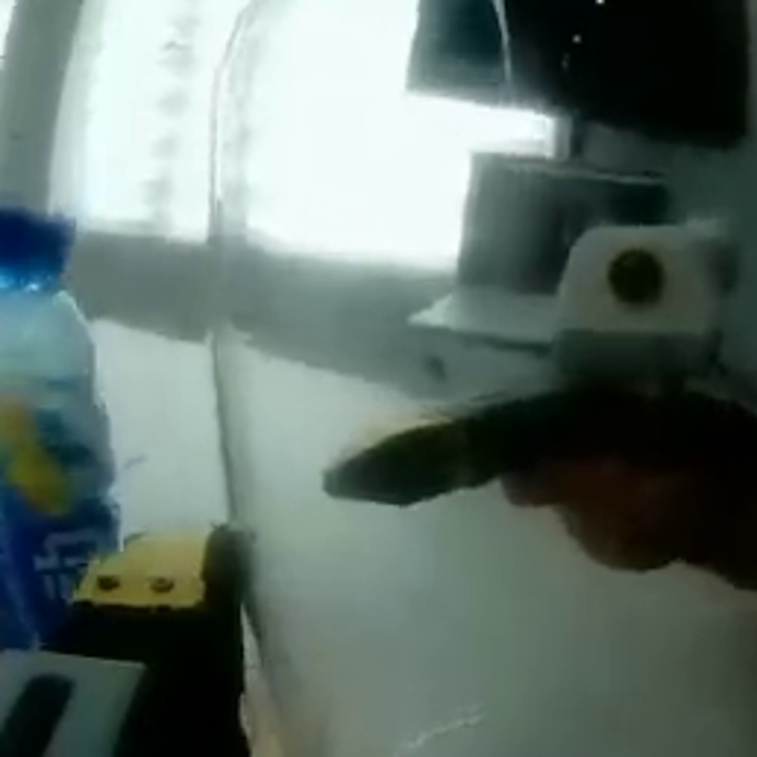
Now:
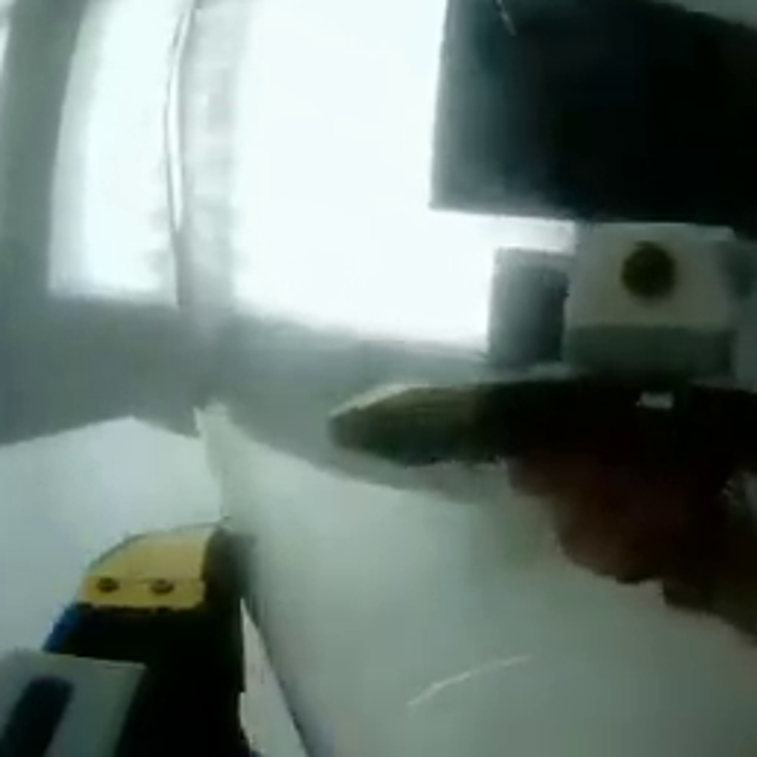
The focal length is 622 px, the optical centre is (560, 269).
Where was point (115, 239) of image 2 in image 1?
[116, 174]
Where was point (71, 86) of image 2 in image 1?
[82, 31]
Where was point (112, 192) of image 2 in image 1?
[116, 127]
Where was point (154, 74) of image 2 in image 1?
[162, 16]
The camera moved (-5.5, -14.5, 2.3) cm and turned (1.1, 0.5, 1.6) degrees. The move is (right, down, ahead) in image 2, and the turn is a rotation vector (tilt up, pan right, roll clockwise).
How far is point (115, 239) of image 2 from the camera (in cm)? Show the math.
In image 1: (116, 174)
Lens distortion: too large to triangulate
Depth ≈ 156.5 cm
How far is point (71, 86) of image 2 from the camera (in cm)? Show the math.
In image 1: (82, 31)
Lens distortion: too large to triangulate
Depth ≈ 167.1 cm
